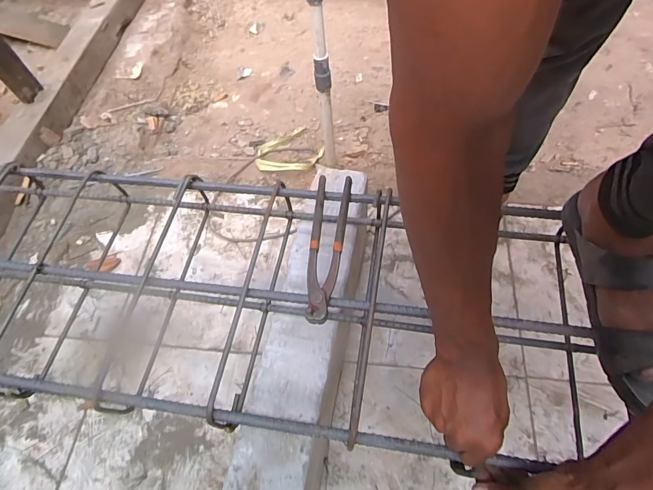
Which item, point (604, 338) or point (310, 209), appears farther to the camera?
point (310, 209)

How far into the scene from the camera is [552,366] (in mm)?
676

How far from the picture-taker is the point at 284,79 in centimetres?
121.1

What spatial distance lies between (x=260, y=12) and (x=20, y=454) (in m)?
1.422

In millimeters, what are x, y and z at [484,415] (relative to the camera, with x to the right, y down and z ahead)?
(142, 154, 344)

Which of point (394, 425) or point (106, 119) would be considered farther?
point (106, 119)

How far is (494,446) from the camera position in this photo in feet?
1.111

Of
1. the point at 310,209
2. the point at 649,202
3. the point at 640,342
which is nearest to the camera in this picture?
the point at 649,202

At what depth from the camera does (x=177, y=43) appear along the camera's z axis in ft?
4.166

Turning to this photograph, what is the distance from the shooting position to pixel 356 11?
1.310 m

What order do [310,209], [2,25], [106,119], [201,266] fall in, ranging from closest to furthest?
[310,209] < [201,266] < [106,119] < [2,25]

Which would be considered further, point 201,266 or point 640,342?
point 201,266

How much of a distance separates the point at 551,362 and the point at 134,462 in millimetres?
754

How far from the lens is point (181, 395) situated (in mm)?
705

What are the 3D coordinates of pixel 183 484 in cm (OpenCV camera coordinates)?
(-23.8, 39.8, 63.4)

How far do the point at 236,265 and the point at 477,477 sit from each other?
0.588 meters

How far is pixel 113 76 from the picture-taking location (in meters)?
1.183

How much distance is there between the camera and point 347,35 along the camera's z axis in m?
1.273

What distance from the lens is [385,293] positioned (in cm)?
75.7

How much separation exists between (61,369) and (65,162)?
0.544m

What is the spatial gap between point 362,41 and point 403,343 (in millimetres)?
996

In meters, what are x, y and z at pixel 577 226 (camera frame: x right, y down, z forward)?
(0.309, -0.023, 0.470)

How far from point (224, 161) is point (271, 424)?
0.751 metres
